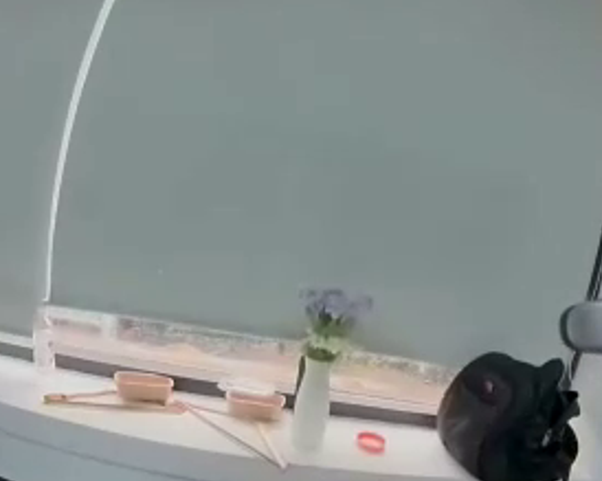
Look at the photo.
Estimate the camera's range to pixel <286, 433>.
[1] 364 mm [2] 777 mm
2
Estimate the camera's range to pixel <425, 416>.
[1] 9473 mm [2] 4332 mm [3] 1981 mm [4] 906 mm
4
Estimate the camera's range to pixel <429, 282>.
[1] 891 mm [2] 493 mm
1
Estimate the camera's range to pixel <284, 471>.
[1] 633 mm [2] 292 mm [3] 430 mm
1
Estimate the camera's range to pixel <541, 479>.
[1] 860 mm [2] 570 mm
2
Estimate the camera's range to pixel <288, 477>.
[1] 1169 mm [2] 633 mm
2
